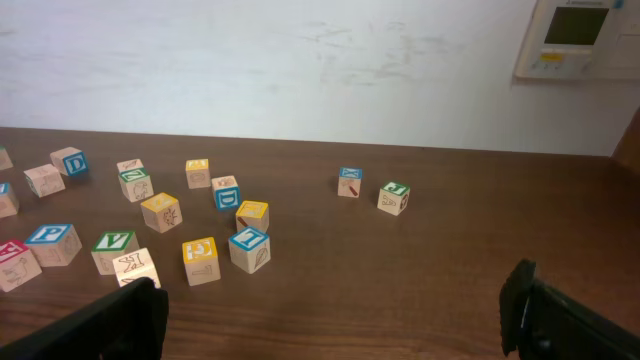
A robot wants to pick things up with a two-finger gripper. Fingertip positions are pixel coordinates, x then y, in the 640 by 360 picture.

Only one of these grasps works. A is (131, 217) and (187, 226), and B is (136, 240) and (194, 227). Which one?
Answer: A

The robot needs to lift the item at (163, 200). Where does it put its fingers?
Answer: [[135, 225], [189, 212]]

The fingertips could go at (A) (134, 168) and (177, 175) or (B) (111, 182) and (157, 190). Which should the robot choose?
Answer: B

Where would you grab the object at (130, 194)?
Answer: [[113, 191], [155, 180]]

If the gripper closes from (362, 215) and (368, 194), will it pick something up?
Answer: No

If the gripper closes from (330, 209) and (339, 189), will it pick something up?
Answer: No

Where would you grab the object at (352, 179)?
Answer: [[327, 188], [370, 190]]

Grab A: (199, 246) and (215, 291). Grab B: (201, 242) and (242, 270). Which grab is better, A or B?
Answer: A

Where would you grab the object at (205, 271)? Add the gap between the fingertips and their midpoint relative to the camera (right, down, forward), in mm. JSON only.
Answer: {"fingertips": [[180, 254], [222, 285]], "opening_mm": 67, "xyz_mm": [-116, 90, 322]}

